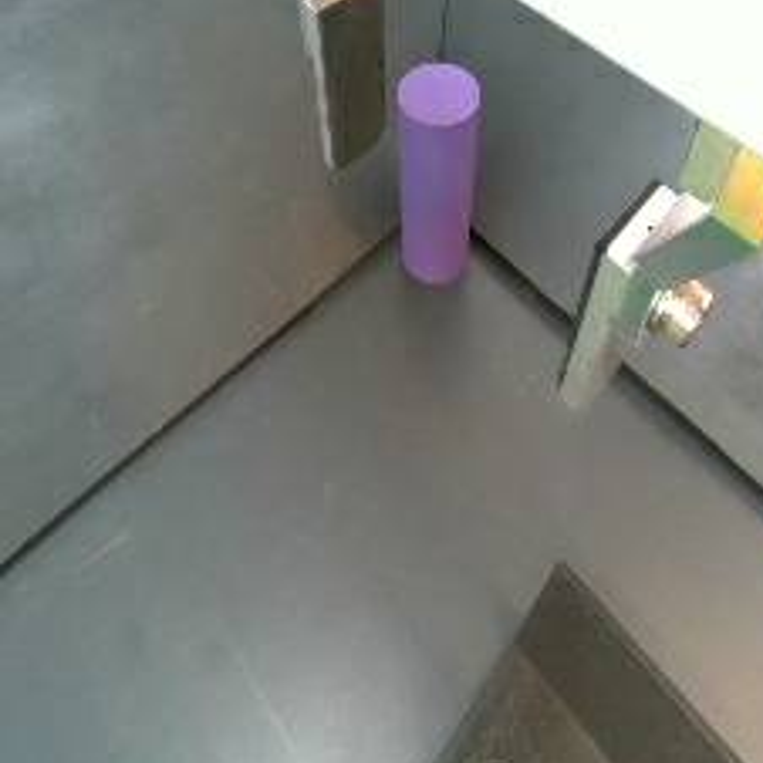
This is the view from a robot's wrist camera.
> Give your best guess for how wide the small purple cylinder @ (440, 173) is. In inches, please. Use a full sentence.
The physical width of the small purple cylinder @ (440, 173) comes out to 1.8 inches.
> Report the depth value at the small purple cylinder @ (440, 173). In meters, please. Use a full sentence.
The camera sees the small purple cylinder @ (440, 173) at a depth of 0.321 meters.
